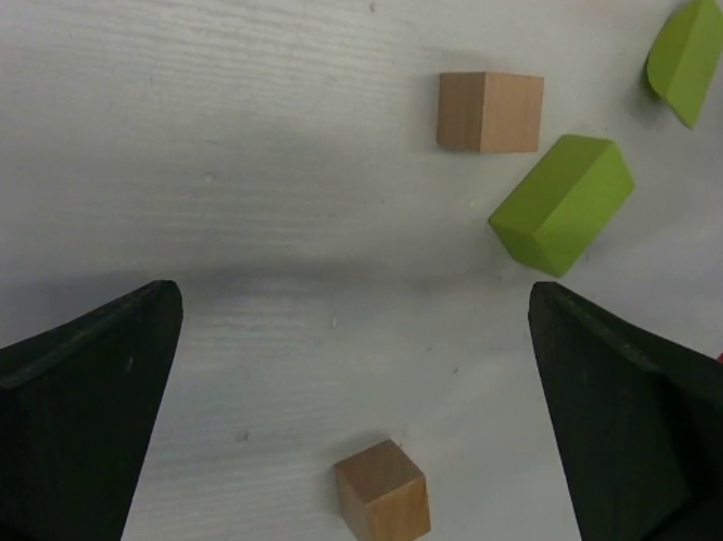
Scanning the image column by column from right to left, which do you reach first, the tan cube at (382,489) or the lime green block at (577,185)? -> the lime green block
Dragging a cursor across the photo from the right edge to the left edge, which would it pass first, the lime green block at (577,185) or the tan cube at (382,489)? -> the lime green block
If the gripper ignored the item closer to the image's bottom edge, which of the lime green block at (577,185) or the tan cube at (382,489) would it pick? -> the lime green block
